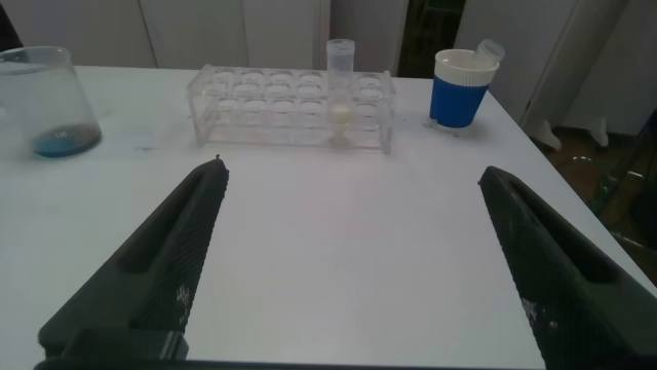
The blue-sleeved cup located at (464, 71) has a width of 6 centimetres.
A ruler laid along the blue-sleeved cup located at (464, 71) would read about 10 centimetres.
